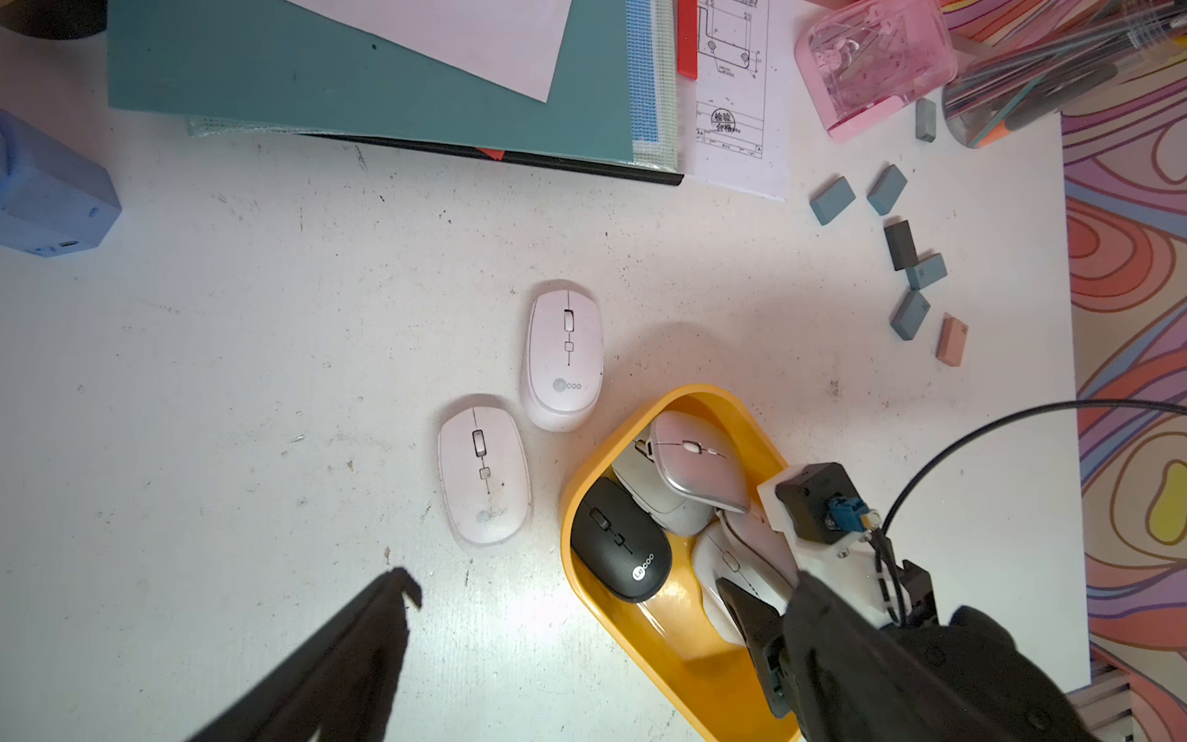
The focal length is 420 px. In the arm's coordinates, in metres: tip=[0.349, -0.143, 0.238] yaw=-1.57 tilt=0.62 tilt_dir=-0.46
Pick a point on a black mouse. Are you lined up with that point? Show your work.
Black mouse: pixel (620, 542)
Spot straight below the gripper: (505, 468)
Offset right in the image ≈ 0.083 m
Offset up in the image ≈ -0.054 m
Image right, in the arm's axes = (cos(yaw), sin(yaw)) = (cos(-1.57), sin(-1.57)) = (0.001, -1.000)
Image up, in the arm's axes = (-sin(yaw), cos(yaw)) = (1.000, 0.001)
Move = offset right * image right + offset up * image up = 0.083 * (0.001, -1.000) + (-0.054) * (1.000, 0.001) = (-0.054, -0.083) m
Goal = tip + move = (0.349, -0.143) + (-0.054, -0.083) = (0.295, -0.226) m
Distance to move = sqrt((-0.054)^2 + (-0.083)^2) = 0.099 m
Lined up (within 0.02 m)? 0.099 >= 0.02, so no
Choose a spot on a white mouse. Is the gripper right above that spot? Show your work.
White mouse: pixel (562, 359)
Spot straight below the gripper: (505, 468)
Offset right in the image ≈ 0.040 m
Offset up in the image ≈ 0.071 m
Image right, in the arm's axes = (cos(yaw), sin(yaw)) = (cos(-1.57), sin(-1.57)) = (0.001, -1.000)
Image up, in the arm's axes = (-sin(yaw), cos(yaw)) = (1.000, 0.001)
Move = offset right * image right + offset up * image up = 0.040 * (0.001, -1.000) + 0.071 * (1.000, 0.001) = (0.071, -0.040) m
Goal = tip + move = (0.349, -0.143) + (0.071, -0.040) = (0.420, -0.183) m
Distance to move = sqrt(0.071^2 + (-0.040)^2) = 0.081 m
Lined up (within 0.02 m)? 0.081 >= 0.02, so no
